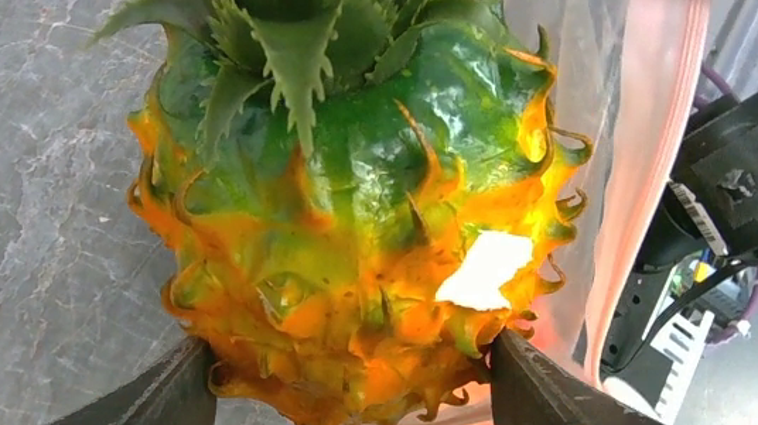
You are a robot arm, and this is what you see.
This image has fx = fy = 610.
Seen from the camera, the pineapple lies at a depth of 0.095 m.
